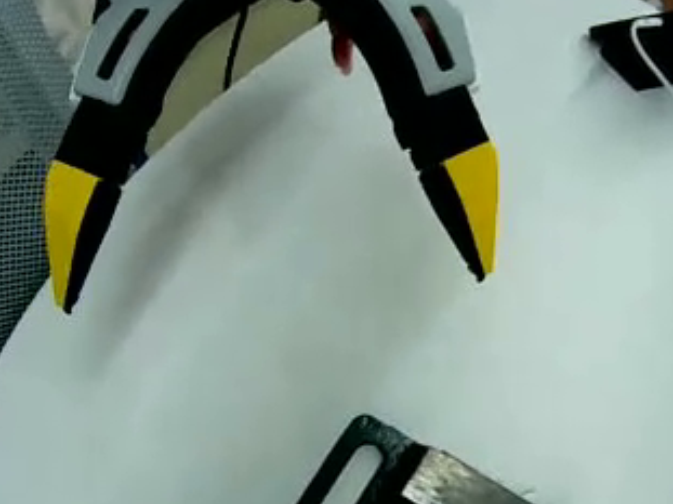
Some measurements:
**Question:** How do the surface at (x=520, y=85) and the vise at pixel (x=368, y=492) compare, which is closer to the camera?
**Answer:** I'd say the vise at pixel (x=368, y=492).

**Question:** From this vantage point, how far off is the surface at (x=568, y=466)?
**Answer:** The camera is 16.9 cm from the surface at (x=568, y=466).

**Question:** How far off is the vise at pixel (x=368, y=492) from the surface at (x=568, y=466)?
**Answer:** That's roughly 9.1 cm.

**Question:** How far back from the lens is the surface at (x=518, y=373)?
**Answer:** I'd say 19.1 cm.

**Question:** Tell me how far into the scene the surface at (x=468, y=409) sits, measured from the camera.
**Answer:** 18.4 cm or so.

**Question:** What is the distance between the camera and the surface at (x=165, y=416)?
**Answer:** Close to 18.8 cm.

